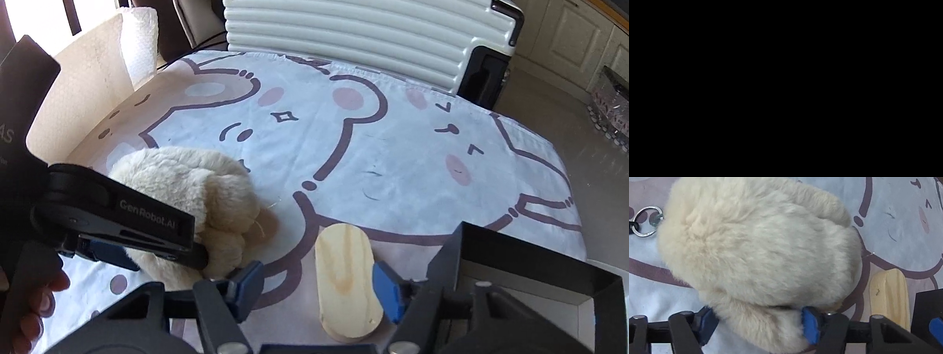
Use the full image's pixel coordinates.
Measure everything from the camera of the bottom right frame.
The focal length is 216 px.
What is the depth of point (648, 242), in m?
0.16
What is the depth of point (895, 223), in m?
0.25
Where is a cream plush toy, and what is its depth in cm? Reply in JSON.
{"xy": [759, 239], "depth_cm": 11.0}
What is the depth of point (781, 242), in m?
0.11
